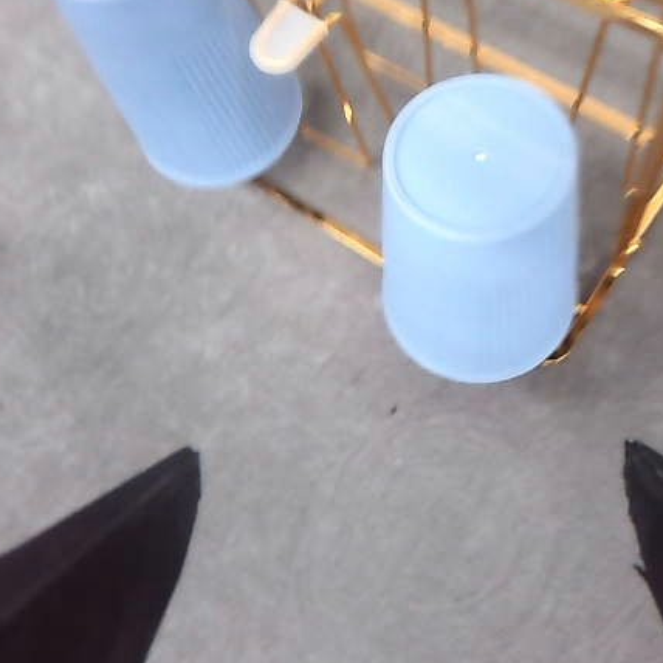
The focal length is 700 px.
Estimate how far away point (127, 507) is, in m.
0.10
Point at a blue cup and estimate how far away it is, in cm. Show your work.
Position in the image: (480, 152)
Edge pixels: (383, 228), (577, 228)
Size in the image = 577 − 383 = 194 px
True size ≈ 6.0 cm
Distance from the camera = focal length × true size / size in the image = 700 × 6.0 / 194 = 21.6 cm
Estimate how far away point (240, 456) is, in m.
0.34
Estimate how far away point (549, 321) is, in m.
0.26
